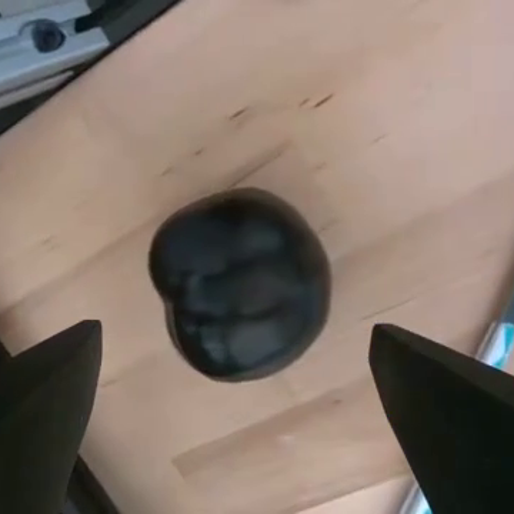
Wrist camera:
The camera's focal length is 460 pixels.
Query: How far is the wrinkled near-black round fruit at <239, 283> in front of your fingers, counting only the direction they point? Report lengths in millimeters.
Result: Around 14 mm
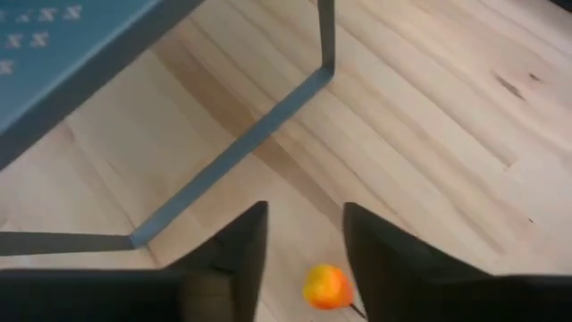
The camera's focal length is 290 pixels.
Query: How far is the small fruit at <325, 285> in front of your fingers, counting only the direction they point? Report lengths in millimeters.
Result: Around 54 mm
